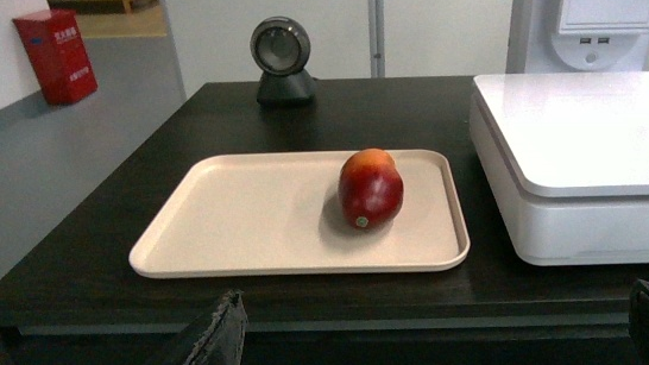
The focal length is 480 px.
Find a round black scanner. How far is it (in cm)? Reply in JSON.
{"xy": [282, 61], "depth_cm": 74.8}
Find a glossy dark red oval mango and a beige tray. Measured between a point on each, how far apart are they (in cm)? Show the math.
Glossy dark red oval mango: at (371, 188), depth ≈ 44.1 cm
Beige tray: at (239, 221), depth ≈ 48.2 cm
Difference in the image plane ≈ 13.9 cm
Depth difference = 48.2 - 44.1 = 4.1 cm
Total distance = √(difference in the image plane² + depth difference²) = √(13.9² + 4.1²) = 14.5 cm
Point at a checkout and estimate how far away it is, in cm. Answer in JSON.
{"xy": [96, 262], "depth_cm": 43.6}
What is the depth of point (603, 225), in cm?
37.1
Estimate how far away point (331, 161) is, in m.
0.590
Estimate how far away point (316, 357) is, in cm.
39.2
